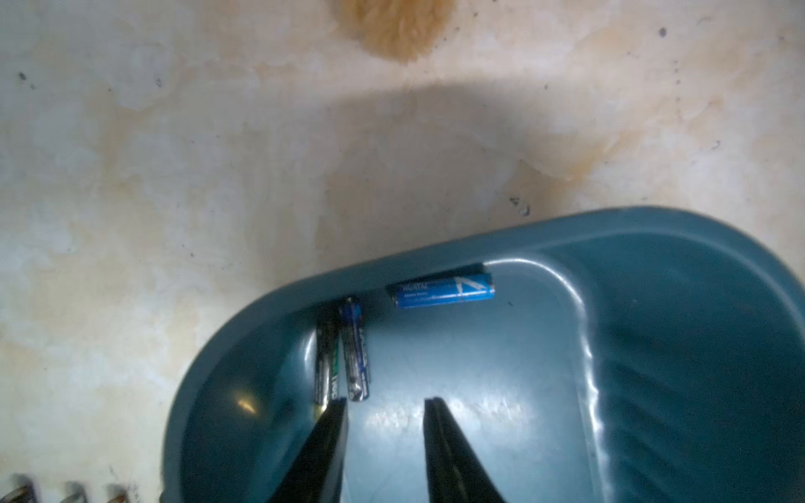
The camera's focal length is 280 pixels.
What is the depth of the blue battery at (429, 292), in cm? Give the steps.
True size: about 4.3 cm
Edges: (393, 297), (493, 284)
Size in the image = sqrt((493 - 393)^2 + (297 - 284)^2) = 101 px
Depth = focal length * true size / size in the image = 280 * 4.3 / 101 = 11.9 cm
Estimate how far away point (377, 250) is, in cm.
12.9
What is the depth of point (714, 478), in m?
0.093
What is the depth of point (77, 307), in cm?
13.3
